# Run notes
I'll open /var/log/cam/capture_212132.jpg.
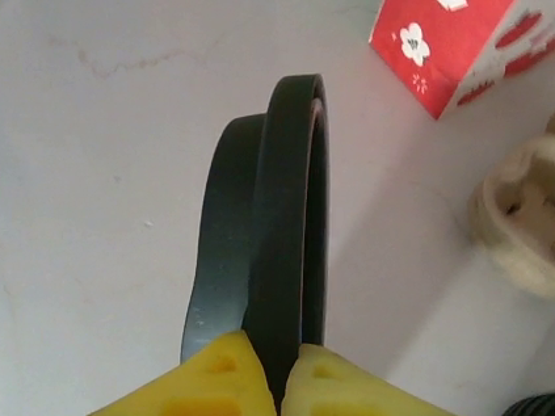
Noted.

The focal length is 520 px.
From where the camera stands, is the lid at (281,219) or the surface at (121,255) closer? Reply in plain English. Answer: Between the surface at (121,255) and the lid at (281,219), the nearer to the camera turns out to be the lid at (281,219).
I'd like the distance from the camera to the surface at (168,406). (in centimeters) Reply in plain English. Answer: The photo places the surface at (168,406) at a depth of 7.1 centimeters.
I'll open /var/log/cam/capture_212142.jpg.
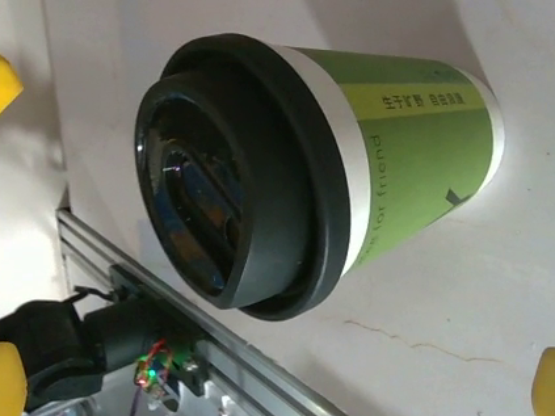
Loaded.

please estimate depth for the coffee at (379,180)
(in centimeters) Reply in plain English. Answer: The range from the camera to the coffee at (379,180) is 14.5 centimeters.
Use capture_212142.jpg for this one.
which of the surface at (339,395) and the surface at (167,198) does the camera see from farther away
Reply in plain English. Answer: Ranking the surface at (339,395) and the surface at (167,198) by depth, the farther comes out as the surface at (339,395).
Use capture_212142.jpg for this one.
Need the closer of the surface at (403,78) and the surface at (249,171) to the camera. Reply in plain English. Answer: Of the surface at (403,78) and the surface at (249,171), the one in front from the camera's view is the surface at (249,171).
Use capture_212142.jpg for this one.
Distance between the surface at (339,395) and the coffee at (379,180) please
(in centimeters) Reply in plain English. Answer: The distance from the surface at (339,395) to the coffee at (379,180) is 22.1 centimeters.
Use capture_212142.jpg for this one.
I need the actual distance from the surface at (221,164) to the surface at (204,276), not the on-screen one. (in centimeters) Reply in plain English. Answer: The distance from the surface at (221,164) to the surface at (204,276) is 4.0 centimeters.
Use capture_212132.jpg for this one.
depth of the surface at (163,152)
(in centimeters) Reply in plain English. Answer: Relative to the camera, the surface at (163,152) sits at a depth of 44.1 centimeters.
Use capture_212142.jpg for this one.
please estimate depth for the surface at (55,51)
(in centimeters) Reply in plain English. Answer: Looking through the camera, the surface at (55,51) is about 62.4 centimeters away.
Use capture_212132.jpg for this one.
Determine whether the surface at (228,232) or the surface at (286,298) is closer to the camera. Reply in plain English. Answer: For the surface at (228,232) versus the surface at (286,298), closer to the camera is the surface at (286,298).
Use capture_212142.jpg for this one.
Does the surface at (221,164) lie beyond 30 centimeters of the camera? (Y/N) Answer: N
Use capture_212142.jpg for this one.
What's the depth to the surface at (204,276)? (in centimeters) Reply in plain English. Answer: The surface at (204,276) is at a depth of 16.1 centimeters.
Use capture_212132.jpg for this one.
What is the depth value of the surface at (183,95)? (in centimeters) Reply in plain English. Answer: Relative to the camera, the surface at (183,95) sits at a depth of 46.8 centimeters.
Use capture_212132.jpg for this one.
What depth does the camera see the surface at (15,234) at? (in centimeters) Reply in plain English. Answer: The range from the camera to the surface at (15,234) is 39.9 centimeters.
